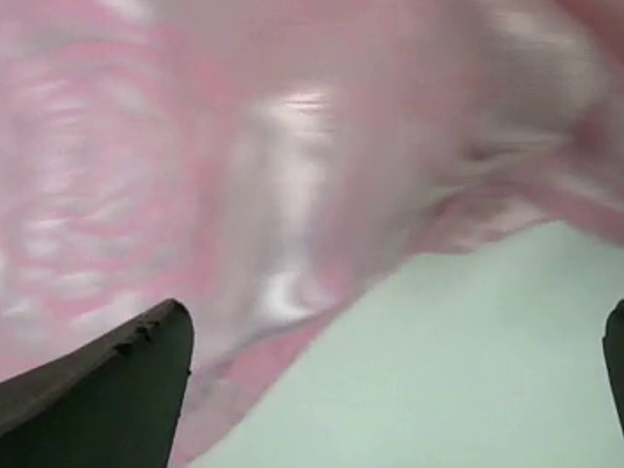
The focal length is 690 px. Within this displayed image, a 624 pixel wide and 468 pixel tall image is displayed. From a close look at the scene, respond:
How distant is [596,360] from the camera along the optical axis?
9.03 inches

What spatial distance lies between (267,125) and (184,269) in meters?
0.09

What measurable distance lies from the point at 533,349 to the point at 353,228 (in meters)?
0.08

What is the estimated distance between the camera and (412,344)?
0.946ft

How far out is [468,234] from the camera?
219 mm

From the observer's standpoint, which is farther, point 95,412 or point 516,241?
point 516,241

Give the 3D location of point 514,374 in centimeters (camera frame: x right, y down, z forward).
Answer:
(7.8, 5.4, 26.0)

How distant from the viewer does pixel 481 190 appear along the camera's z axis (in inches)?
7.83

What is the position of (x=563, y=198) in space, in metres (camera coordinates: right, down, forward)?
(0.071, -0.010, 0.187)

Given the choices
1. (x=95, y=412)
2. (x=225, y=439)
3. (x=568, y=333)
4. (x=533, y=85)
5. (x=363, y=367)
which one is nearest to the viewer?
(x=95, y=412)

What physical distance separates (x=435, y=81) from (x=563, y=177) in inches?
1.74

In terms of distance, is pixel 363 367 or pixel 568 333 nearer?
pixel 568 333

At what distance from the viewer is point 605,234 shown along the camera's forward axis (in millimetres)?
189

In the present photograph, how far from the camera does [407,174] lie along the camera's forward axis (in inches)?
8.15

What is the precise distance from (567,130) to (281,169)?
0.10m

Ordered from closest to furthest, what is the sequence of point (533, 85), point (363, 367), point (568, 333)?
point (533, 85), point (568, 333), point (363, 367)

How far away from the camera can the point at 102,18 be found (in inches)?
10.25

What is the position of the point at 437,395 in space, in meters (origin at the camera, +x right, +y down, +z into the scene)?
(0.055, 0.071, 0.300)

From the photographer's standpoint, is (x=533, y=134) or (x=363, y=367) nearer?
(x=533, y=134)

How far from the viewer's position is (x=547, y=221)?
20.3cm

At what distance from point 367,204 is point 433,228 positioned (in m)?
0.02

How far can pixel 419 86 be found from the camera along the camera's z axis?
19.0 centimetres

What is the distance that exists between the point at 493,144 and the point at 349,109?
47mm
